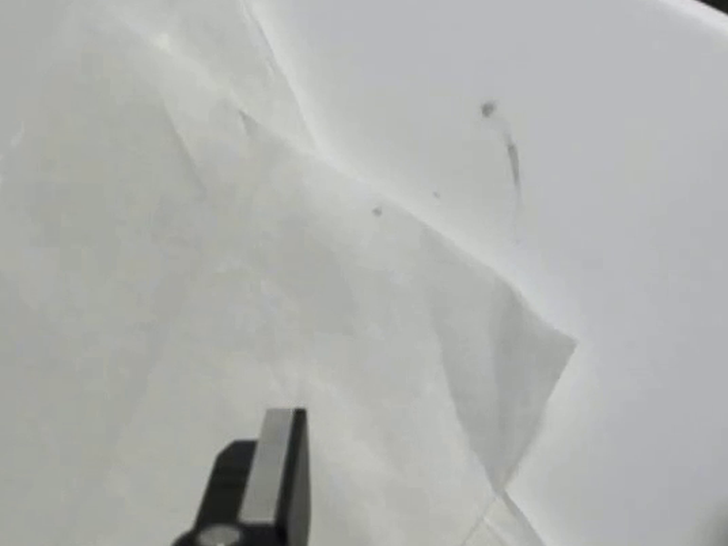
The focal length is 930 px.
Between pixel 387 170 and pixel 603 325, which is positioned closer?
pixel 603 325

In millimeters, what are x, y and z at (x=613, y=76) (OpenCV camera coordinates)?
(52, -41, 197)

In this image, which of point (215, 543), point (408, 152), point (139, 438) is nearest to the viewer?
point (215, 543)

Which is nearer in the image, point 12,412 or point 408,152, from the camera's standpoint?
point 408,152

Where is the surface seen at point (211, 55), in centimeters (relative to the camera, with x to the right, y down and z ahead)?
(-3.9, -5.5, 24.0)

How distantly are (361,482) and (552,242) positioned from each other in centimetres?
7.1

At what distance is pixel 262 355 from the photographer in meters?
0.230

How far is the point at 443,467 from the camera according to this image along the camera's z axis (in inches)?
8.22

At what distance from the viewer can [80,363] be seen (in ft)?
0.836

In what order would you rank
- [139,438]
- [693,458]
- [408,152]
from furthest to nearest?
[139,438] > [408,152] > [693,458]

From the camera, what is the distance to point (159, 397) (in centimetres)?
24.3

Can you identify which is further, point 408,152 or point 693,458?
point 408,152

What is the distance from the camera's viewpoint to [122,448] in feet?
0.813

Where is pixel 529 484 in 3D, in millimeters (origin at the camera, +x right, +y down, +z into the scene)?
(36, 46, 201)

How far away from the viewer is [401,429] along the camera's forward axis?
0.213m

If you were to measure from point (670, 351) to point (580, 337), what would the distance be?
1.8cm

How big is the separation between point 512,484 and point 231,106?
0.379 ft

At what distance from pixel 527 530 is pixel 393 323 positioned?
5.5 cm

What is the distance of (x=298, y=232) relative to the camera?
0.741 ft

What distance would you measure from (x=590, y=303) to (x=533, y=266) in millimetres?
15

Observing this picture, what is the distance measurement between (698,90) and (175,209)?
0.426ft

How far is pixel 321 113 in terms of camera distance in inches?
8.91

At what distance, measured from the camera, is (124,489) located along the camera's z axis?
24.7 cm
